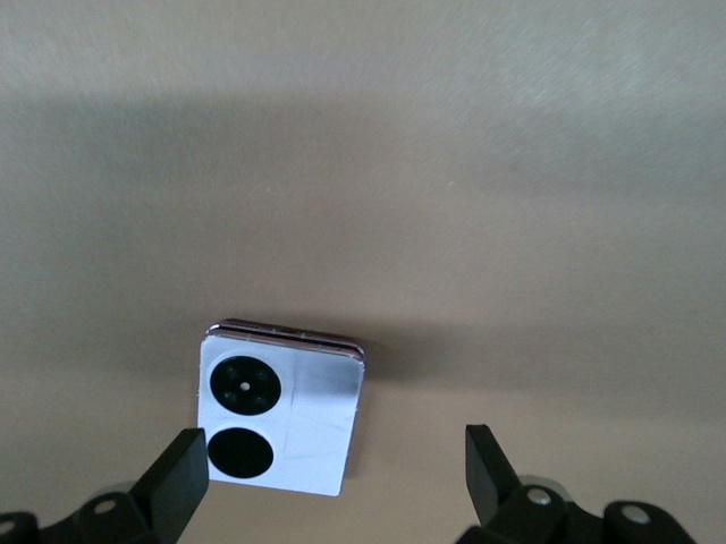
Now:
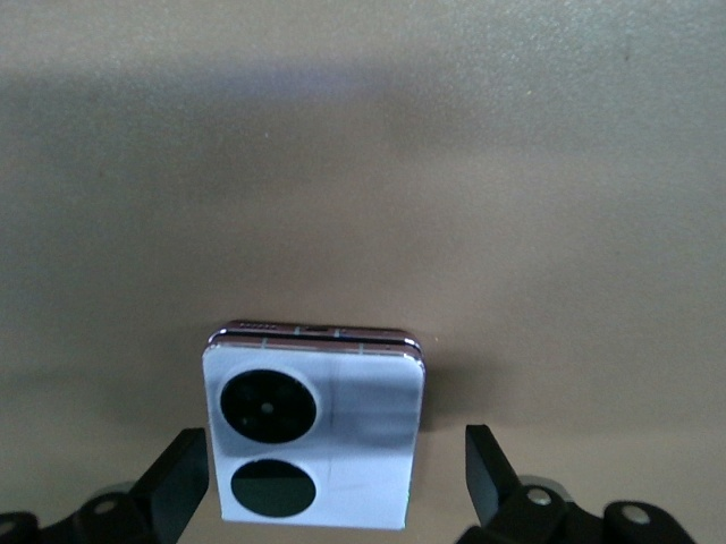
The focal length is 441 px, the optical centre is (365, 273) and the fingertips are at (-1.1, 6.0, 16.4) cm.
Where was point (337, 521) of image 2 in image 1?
[288, 485]
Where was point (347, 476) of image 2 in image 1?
[299, 447]
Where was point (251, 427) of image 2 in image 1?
[230, 401]
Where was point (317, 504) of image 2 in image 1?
[273, 469]
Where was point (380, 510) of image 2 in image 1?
[322, 478]
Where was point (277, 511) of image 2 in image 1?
[241, 472]
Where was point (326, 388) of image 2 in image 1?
[290, 375]
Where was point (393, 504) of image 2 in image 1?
[332, 475]
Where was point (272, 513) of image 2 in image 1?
[238, 474]
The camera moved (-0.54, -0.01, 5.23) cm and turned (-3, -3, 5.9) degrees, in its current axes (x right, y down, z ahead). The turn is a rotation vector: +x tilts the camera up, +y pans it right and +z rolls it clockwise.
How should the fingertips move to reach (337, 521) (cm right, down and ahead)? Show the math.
In image 1: (288, 485)
Lens distortion: small
With the camera's turn undone = (288, 485) rotated by (3, 3, -5.9) degrees = (333, 461)
Shift in y = 461 - 521 = -60 px
Pixels from centre = 461 - 273 = 188 px
Depth = (focal length · move down - pixels from centre · move ahead) / shift = (441 · (-0.01) - 188 · 5.23) / (-60) = (-4.41 - 983.24) / (-60) = -987.65 / (-60) = 16.5 cm
Right of the camera = (x - centre x) · depth / focal length = (337 - 365) · 16.5 / 441 = -1.0 cm
Down from the camera = (y - centre y) · depth / focal length = (521 - 273) · 16.5 / 441 = 9.3 cm
Offset = (right, down, depth) - fingertips = (-1.0, 9.3, 16.5) - (-1.1, 6.0, 16.4) = (0.1, 3.3, 0.1) cm
Between the fingers? no
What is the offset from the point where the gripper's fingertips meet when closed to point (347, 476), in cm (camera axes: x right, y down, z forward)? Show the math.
In image 1: (299, 447)
Lens distortion: small
With the camera's turn undone = (299, 447) rotated by (3, 3, -5.9) degrees = (340, 425)
Shift in y = 425 - 476 = -51 px
Pixels from centre = 425 - 273 = 152 px
Depth = (focal length · move down - pixels from centre · move ahead) / shift = (441 · (-0.01) - 152 · 5.23) / (-51) = (-4.41 - 794.96) / (-51) = -799.37 / (-51) = 15.7 cm
Right of the camera = (x - centre x) · depth / focal length = (347 - 365) · 15.7 / 441 = -0.6 cm
Down from the camera = (y - centre y) · depth / focal length = (476 - 273) · 15.7 / 441 = 7.2 cm
Offset = (right, down, depth) - fingertips = (-0.6, 7.2, 15.7) - (-1.1, 6.0, 16.4) = (0.5, 1.2, -0.7) cm
Between the fingers? maybe
